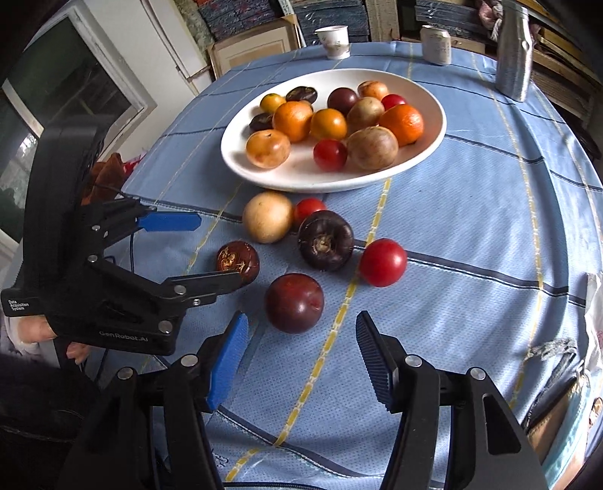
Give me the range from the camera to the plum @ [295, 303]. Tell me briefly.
Maybe 13.7cm.
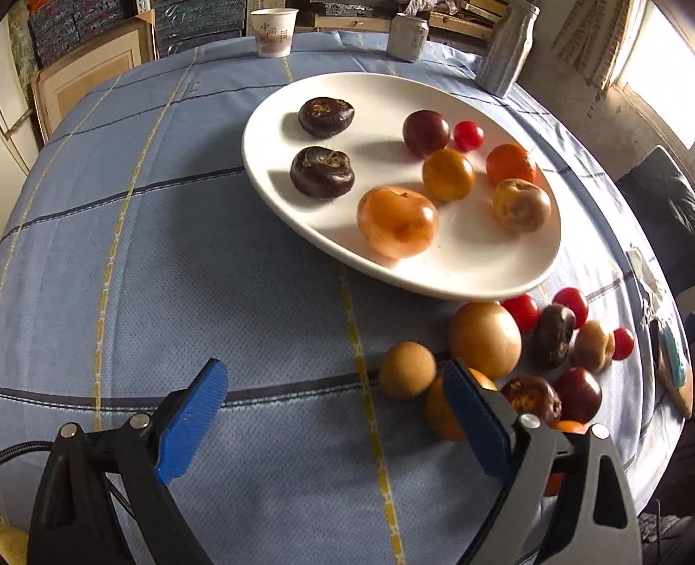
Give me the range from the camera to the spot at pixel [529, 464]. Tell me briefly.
Maybe 4.9cm.
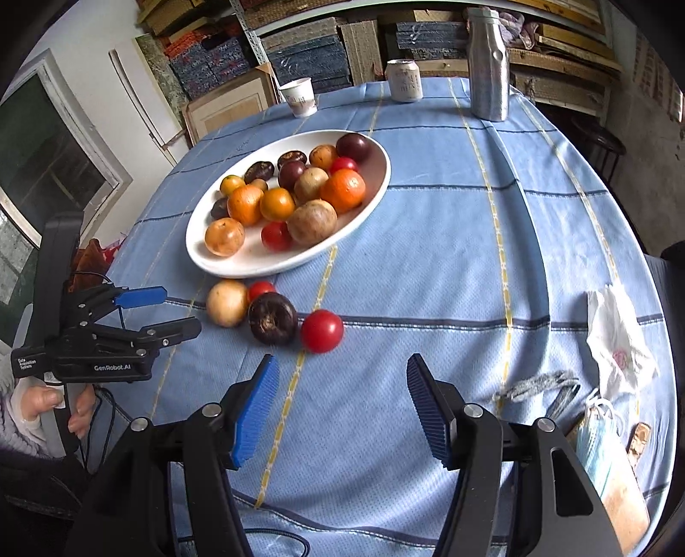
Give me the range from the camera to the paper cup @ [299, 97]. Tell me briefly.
Maybe 43.8cm.
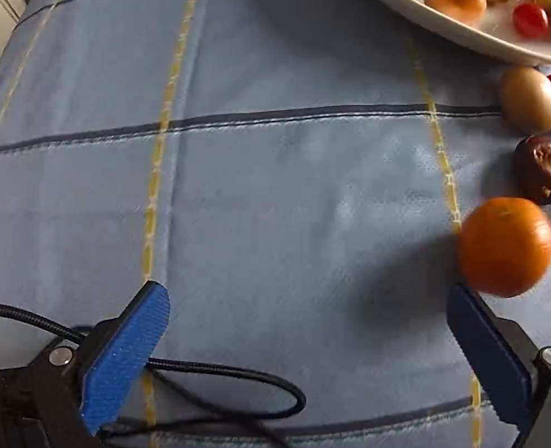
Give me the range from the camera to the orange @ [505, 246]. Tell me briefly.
Maybe 11.6cm.
